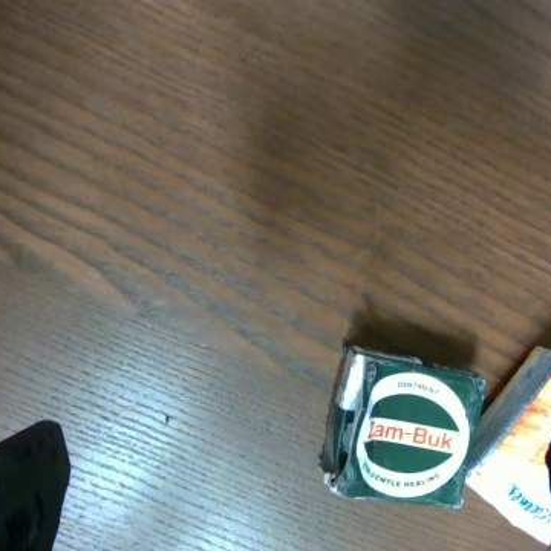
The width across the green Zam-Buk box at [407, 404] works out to 6.2 cm.
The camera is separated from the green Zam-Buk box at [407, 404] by 21.4 cm.
